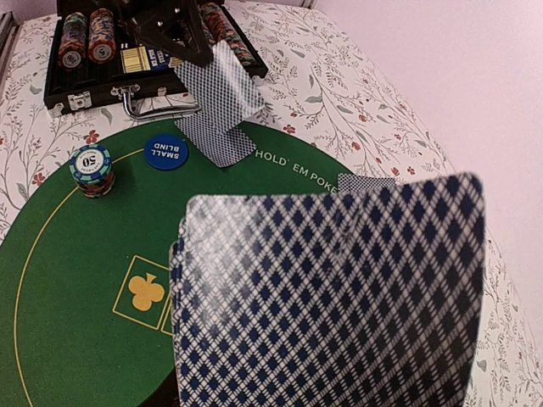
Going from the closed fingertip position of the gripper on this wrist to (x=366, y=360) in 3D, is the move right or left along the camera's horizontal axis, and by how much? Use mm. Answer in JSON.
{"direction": "right", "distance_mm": 17}

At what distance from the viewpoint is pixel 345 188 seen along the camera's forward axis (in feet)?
1.15

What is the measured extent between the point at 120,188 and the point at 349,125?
334 mm

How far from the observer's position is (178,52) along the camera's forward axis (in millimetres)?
241

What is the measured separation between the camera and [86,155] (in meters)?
0.22

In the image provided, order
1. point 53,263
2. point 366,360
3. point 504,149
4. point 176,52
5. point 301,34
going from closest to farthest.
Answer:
point 366,360
point 53,263
point 176,52
point 504,149
point 301,34

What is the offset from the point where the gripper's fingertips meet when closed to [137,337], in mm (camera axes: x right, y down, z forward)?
(-114, 61, 111)

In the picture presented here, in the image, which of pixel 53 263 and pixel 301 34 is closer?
pixel 53 263

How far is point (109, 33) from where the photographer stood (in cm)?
30.4

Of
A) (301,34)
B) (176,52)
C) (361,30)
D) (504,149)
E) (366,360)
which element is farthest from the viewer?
(361,30)

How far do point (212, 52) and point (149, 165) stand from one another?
5.25 inches

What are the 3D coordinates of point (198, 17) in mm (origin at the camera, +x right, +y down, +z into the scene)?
(-71, -176, 231)

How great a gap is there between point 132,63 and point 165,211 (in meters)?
0.21

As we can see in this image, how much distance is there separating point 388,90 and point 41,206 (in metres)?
0.61

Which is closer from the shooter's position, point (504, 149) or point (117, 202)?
point (117, 202)

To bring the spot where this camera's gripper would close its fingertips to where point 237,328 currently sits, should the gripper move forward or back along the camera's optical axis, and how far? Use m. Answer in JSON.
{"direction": "back", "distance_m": 0.039}

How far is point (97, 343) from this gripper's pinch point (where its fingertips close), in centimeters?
18.8

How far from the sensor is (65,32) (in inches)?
11.13

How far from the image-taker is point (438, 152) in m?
0.49

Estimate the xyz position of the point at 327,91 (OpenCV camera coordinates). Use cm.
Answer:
(9.0, -18.3, 45.1)

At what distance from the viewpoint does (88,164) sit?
0.22m

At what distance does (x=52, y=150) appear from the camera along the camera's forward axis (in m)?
0.25

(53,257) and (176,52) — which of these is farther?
(176,52)

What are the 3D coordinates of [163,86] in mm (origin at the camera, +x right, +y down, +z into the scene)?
(-136, -142, 321)

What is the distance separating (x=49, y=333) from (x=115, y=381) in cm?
7.0

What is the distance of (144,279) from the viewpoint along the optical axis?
0.754 ft

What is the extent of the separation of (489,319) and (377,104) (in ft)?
1.39
